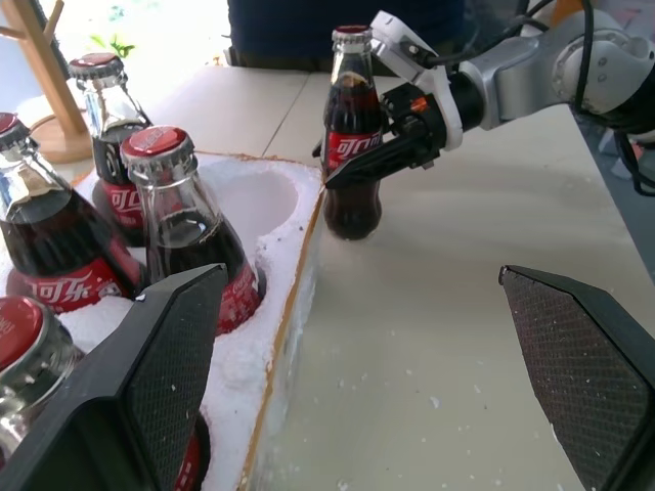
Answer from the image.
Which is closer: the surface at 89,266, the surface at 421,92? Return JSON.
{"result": "surface at 89,266"}

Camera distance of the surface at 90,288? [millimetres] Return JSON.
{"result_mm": 214}

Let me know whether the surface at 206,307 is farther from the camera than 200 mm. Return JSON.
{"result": false}

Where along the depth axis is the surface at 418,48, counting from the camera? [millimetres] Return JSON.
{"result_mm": 305}

